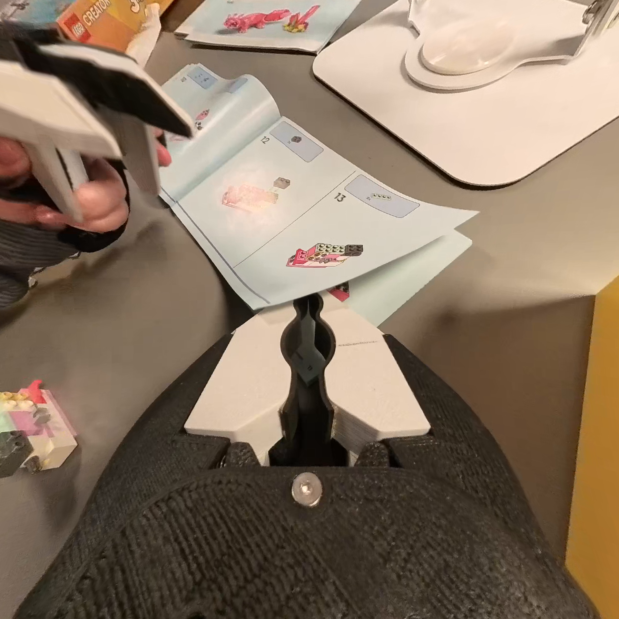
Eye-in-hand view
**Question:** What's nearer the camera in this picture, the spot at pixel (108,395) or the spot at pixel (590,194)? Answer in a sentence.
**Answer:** Of the two, the spot at pixel (108,395) and the spot at pixel (590,194), the one nearest the camera is the spot at pixel (590,194).

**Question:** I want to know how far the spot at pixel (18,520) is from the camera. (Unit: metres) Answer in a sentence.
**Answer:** Measured from the camera, the spot at pixel (18,520) is 0.157 metres away.

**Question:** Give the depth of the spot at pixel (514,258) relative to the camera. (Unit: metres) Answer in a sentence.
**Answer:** The estimated depth of the spot at pixel (514,258) from the camera is 0.142 metres.

